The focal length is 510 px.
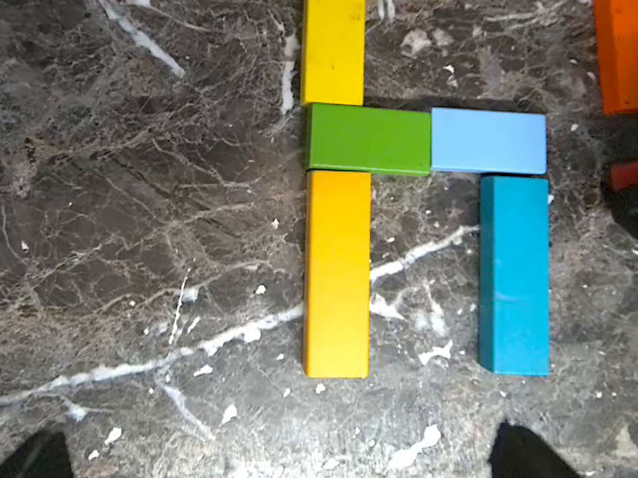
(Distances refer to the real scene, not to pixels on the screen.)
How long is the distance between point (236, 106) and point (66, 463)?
181 mm

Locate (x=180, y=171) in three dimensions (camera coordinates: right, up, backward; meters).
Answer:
(-0.069, 0.032, -0.245)

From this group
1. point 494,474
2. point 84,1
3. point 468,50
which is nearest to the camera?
point 494,474

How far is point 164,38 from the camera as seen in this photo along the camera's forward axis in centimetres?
24.0

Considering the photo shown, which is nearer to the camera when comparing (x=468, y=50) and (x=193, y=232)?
(x=193, y=232)

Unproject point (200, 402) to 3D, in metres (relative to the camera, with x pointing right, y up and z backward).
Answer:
(-0.058, -0.072, -0.252)

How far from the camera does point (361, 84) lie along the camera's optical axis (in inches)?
9.64

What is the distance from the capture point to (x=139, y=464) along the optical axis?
248 millimetres

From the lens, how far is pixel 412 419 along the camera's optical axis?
27.3cm

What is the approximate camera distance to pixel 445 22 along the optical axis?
26.7cm

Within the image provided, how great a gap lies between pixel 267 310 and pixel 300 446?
0.207 feet

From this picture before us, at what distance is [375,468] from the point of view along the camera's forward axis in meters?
0.27

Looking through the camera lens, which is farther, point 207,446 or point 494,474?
point 207,446

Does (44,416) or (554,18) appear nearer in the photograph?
(44,416)

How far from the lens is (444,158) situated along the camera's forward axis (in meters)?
0.26

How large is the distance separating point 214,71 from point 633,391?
26.9 centimetres

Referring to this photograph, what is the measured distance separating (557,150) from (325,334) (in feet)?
0.51

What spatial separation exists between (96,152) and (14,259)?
0.06 m

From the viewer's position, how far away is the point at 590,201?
287 mm

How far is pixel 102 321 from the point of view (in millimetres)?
241

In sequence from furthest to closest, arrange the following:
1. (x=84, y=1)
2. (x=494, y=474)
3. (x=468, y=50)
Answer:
(x=468, y=50) > (x=84, y=1) > (x=494, y=474)

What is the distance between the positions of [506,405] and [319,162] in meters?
0.15

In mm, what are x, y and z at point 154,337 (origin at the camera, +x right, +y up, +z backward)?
(-80, -43, -246)
